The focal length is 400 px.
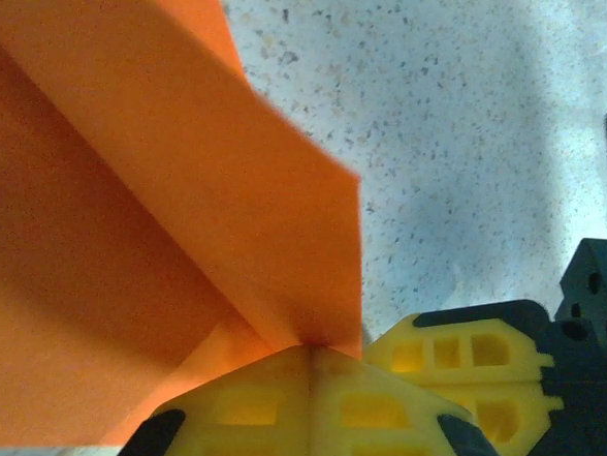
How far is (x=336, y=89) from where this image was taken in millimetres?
130

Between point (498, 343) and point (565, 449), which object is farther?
point (498, 343)

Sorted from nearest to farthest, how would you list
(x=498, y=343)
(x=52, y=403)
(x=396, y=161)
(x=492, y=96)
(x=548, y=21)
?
1. (x=52, y=403)
2. (x=498, y=343)
3. (x=396, y=161)
4. (x=492, y=96)
5. (x=548, y=21)

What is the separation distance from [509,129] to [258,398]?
206 millimetres

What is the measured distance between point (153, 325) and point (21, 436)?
31 mm

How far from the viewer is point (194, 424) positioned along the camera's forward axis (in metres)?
0.061

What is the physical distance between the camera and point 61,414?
0.274 feet

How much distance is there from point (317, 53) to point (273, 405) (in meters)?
0.102

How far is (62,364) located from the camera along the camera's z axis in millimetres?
83

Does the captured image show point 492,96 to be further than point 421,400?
Yes

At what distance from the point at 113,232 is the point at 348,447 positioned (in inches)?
2.55

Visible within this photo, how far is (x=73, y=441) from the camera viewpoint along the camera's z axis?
0.085 metres

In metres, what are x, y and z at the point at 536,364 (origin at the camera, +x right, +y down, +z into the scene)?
(0.062, 0.036, 0.106)

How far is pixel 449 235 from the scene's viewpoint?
0.180m

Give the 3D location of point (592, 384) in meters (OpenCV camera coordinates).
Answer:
(0.071, 0.039, 0.099)

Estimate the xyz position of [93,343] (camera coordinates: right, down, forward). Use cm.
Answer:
(-4.5, 2.5, 8.7)

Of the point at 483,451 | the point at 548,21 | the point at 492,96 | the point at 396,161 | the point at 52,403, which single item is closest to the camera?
the point at 483,451

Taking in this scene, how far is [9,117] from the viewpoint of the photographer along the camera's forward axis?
7.5 centimetres

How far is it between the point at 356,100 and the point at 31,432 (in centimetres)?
12.5

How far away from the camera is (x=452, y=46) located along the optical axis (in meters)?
0.175

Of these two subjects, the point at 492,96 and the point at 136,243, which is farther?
the point at 492,96

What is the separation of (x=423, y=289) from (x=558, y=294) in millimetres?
170

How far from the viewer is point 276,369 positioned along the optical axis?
78 millimetres
